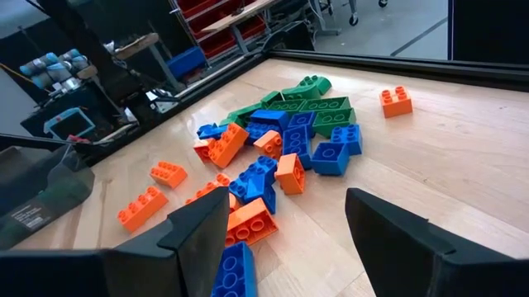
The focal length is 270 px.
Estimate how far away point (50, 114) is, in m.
2.239
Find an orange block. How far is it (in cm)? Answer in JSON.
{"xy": [133, 217], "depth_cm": 36.2}
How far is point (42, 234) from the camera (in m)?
0.468
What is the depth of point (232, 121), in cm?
43.4
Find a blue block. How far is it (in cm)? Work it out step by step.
Pixel: (331, 153)
Edges: (312, 159), (348, 159)
Size in pixels = 348 - 312 = 36 px
Real size ≈ 3.8 cm
Depth = focal length × real size / size in pixels = 270 × 3.8 / 36 = 28.5 cm
